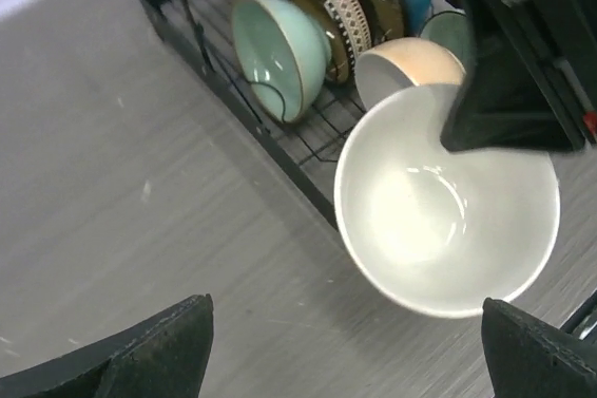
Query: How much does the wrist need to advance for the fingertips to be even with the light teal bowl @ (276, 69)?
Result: Approx. 36.7 centimetres.
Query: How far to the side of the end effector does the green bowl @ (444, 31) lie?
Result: Right 8.7 centimetres.
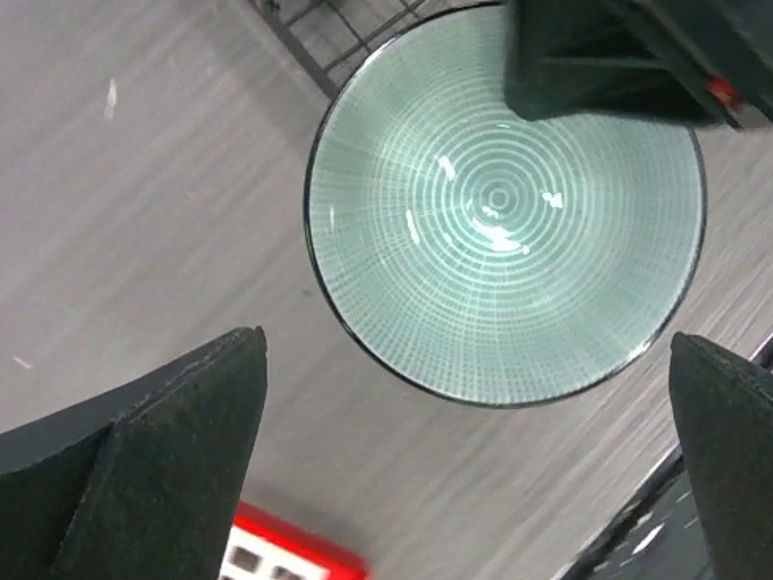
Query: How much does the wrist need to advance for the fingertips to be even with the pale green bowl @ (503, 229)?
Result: Approx. 7.2 centimetres.
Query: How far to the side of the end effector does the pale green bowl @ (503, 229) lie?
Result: Right 1.1 centimetres.
